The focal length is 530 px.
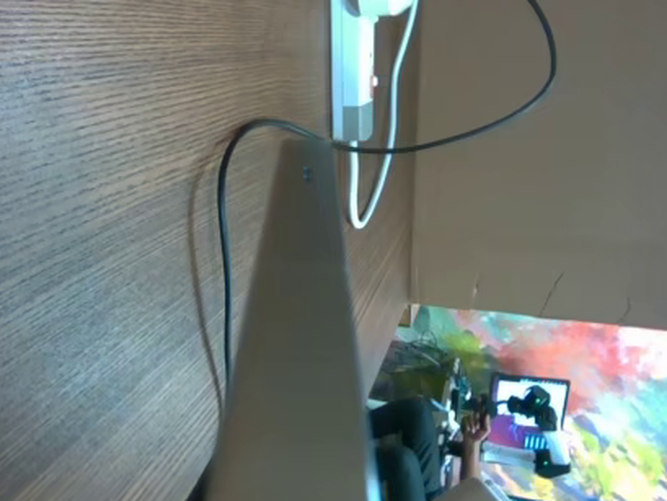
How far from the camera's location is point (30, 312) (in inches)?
6.76

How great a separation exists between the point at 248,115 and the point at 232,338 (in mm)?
133

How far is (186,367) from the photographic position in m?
0.269

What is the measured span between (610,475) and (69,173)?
3.014 m

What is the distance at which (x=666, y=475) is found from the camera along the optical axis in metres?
2.524

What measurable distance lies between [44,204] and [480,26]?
28.39 inches

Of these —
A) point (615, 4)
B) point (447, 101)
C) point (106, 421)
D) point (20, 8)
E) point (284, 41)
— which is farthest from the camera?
point (447, 101)

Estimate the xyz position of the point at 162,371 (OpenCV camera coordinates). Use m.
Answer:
(-0.083, 0.058, 0.248)

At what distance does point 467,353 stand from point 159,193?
2.652m

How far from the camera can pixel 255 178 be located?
32.1cm

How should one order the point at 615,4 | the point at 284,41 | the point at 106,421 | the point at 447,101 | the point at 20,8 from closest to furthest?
the point at 20,8
the point at 106,421
the point at 284,41
the point at 615,4
the point at 447,101

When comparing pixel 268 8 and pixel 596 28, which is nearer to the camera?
pixel 268 8

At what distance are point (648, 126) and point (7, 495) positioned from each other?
819 mm

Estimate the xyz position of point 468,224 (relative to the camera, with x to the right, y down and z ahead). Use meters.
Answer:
(0.216, -0.042, 0.873)

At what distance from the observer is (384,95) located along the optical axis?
61.1 centimetres

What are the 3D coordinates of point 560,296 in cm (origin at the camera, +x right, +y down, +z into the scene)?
(36.1, 7.3, 87.6)

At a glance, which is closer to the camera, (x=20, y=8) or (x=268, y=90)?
(x=20, y=8)

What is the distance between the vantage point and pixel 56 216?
0.179 metres

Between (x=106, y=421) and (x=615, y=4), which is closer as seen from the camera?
(x=106, y=421)

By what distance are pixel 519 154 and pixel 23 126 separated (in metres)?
0.750

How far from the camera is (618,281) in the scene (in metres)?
0.837

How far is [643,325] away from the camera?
852mm

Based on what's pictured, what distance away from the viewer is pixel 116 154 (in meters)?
0.205
